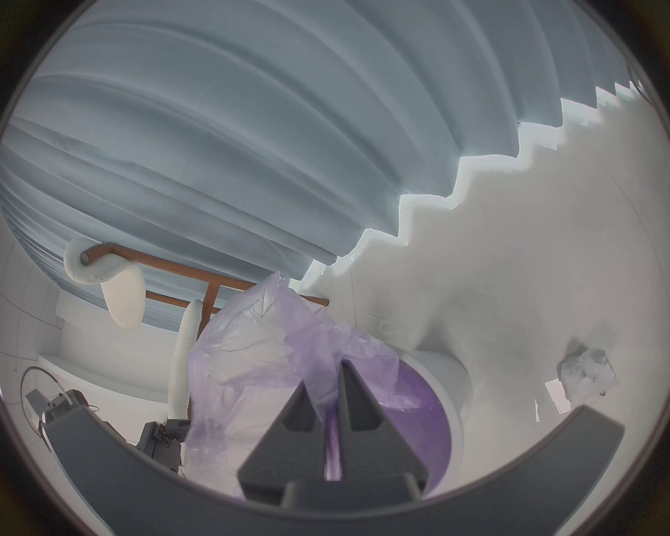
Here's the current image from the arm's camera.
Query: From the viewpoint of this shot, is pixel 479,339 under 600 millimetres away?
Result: yes
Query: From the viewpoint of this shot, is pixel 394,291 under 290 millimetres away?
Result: no
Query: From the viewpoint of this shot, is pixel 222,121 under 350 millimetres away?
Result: yes
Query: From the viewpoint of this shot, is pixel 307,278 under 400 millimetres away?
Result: no
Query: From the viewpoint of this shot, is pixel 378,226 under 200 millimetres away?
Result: no
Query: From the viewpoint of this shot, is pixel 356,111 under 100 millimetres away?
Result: no
